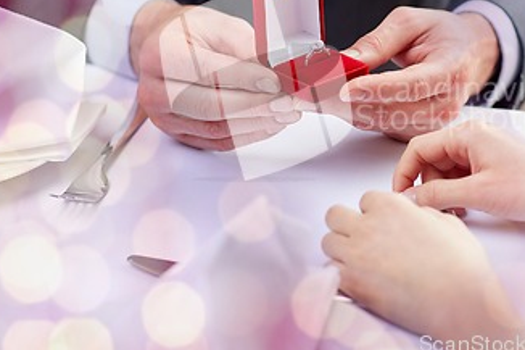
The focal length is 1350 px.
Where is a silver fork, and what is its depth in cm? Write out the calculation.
Position in the image: (103, 162)
Opposite edges: (74, 202), (142, 108)
Size in pixels = √((142 - 74)² + (202 - 108)²) = 116 px
Real size ≈ 7.7 cm
Distance = focal length · real size / size in pixels = 1350 · 7.7 / 116 = 89.6 cm
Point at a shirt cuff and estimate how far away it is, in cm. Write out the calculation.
Position in the image: (503, 39)
Opposite edges: (485, 0), (504, 95)
Size in pixels = √((504 - 485)² + (95 - 0)²) = 97 px
Real size ≈ 8.2 cm
Distance = focal length · real size / size in pixels = 1350 · 8.2 / 97 = 114.1 cm
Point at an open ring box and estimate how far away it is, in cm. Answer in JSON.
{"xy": [300, 39], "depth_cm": 88.4}
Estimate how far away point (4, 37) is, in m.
0.930
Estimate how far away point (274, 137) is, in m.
0.951
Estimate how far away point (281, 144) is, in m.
0.946
